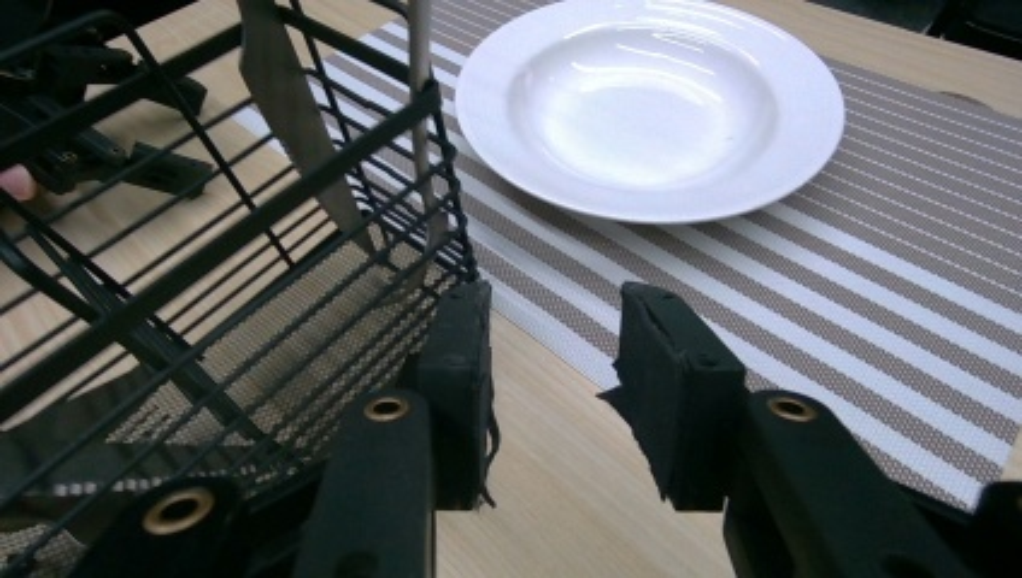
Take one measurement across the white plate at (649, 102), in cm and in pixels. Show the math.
Physical span: about 20.5 cm
Opposite edges: (456, 111), (844, 111)
Span in the image = 844 - 456 = 388 px
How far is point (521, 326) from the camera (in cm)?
24.8
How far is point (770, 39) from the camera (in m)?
0.317
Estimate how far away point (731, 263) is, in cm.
26.2
